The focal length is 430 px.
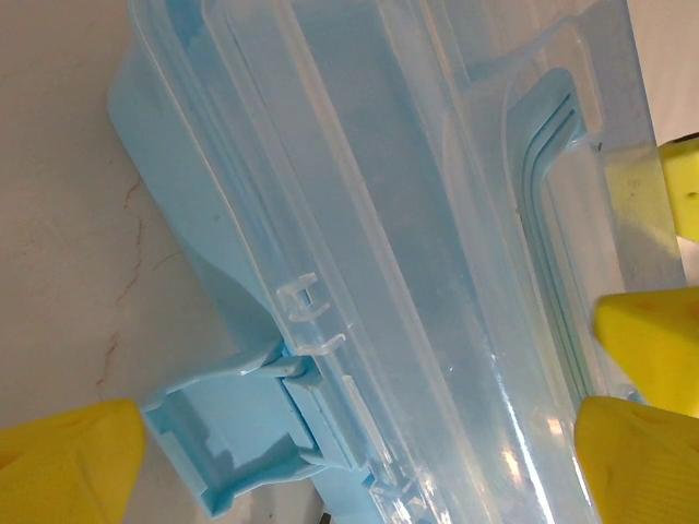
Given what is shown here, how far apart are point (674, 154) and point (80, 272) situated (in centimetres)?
24.9

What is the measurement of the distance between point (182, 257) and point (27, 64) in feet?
0.263

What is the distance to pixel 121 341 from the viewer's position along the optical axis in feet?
0.500

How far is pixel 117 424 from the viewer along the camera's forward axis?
0.281ft

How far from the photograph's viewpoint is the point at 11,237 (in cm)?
13.4

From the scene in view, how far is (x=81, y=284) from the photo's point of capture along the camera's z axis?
14.6cm

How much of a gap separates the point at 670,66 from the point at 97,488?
0.623 m

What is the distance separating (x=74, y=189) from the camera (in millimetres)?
146

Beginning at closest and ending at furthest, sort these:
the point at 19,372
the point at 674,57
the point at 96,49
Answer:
the point at 19,372, the point at 96,49, the point at 674,57

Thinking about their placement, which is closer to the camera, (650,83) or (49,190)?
(49,190)

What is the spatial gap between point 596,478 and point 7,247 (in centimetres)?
17.1

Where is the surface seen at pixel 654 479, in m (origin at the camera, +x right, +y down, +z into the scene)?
(0.050, 0.036, 0.070)

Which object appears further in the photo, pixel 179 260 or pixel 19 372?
pixel 179 260

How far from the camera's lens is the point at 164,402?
0.148m

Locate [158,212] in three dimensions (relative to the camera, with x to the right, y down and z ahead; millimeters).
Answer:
(-73, -19, 164)

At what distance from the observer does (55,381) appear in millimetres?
139

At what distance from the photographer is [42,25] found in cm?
14.3
